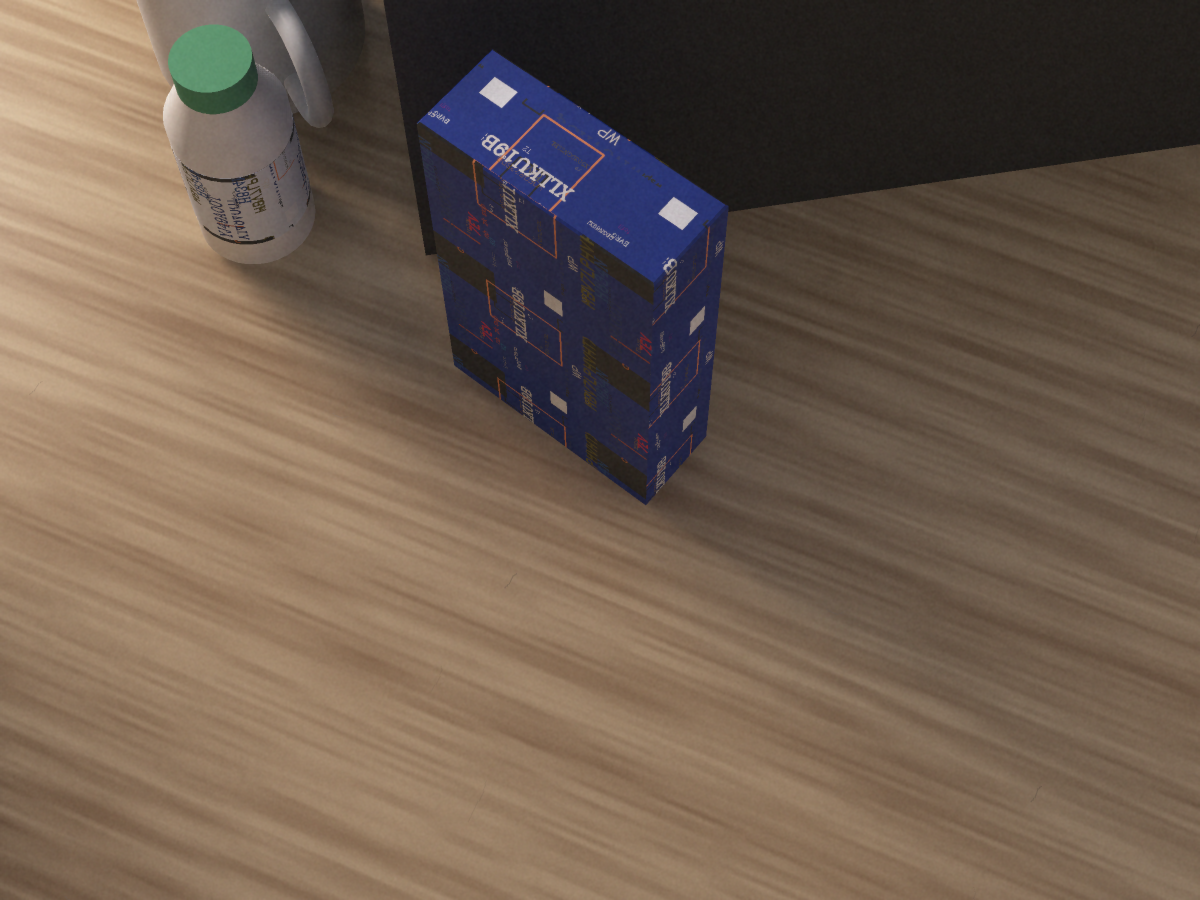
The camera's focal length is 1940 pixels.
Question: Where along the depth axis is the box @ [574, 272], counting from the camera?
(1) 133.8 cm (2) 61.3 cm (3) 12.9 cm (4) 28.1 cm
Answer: 2

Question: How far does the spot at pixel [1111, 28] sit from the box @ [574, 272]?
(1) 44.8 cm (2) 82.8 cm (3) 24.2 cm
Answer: 3

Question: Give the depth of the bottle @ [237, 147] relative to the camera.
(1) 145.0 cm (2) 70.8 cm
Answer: 2

